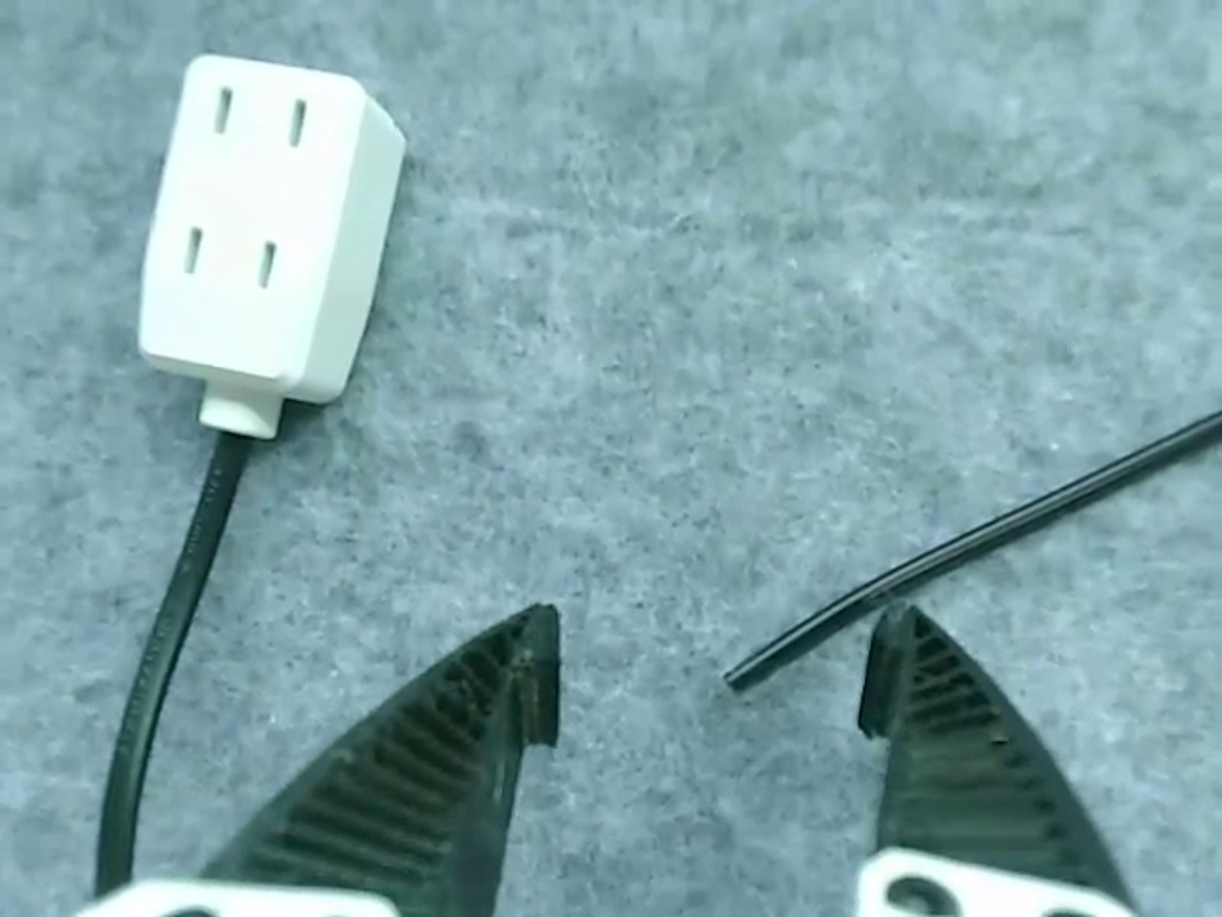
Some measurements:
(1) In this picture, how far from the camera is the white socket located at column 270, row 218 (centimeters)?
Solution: Approximately 13.2 cm
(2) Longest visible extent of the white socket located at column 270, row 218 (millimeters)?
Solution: Approximately 58 mm
